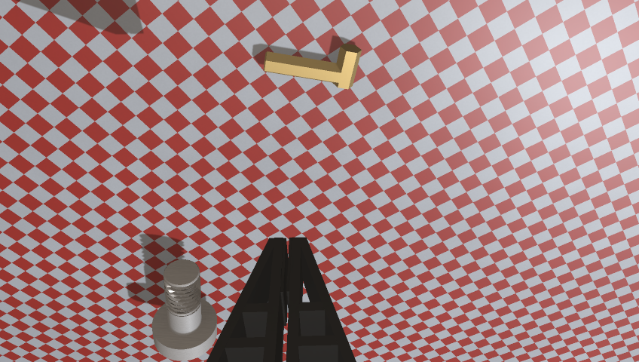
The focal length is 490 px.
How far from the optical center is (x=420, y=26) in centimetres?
20.3

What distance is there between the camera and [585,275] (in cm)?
30.5

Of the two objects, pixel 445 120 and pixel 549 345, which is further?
pixel 549 345

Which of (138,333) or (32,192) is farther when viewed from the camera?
(138,333)

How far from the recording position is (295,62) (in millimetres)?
204

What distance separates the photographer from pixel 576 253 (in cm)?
29.2

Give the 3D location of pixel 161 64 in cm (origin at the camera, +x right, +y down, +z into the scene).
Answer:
(-6.9, -5.1, 21.1)

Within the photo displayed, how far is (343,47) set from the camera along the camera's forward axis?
8.00 inches

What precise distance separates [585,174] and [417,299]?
0.127 m

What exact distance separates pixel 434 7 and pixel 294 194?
0.378 ft

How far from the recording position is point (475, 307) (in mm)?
322

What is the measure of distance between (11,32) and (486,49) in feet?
0.655

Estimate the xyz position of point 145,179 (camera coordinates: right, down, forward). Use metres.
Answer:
(-0.089, -0.001, 0.249)

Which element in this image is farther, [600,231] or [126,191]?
[600,231]

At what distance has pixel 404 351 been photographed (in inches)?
13.87

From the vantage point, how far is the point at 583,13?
201 millimetres

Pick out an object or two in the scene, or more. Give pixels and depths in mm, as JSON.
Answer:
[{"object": "hex key", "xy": [316, 67], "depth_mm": 205}, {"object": "bolt", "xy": [184, 314], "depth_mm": 274}]

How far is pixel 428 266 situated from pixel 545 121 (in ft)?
0.364
